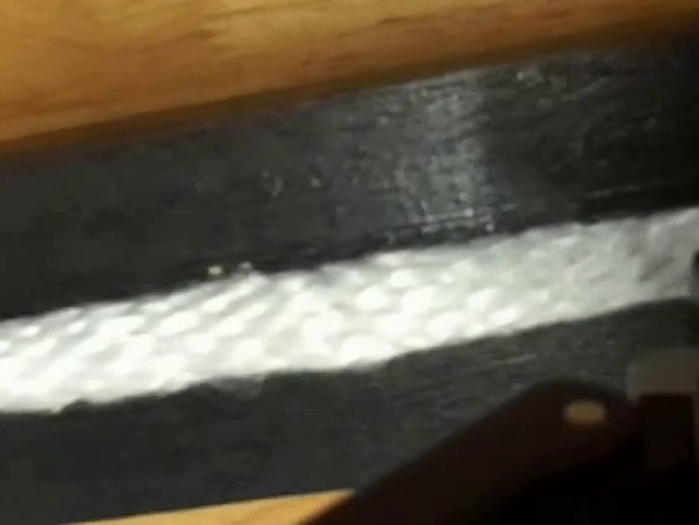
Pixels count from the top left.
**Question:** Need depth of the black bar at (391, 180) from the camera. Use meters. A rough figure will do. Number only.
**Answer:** 0.18

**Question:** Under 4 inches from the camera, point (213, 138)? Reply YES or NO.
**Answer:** NO.

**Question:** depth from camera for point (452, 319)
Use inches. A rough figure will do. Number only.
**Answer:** 7

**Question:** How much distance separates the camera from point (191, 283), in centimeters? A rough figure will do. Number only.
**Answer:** 19

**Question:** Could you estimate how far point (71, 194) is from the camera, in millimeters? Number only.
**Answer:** 193

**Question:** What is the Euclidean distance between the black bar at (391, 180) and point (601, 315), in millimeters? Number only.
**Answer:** 38

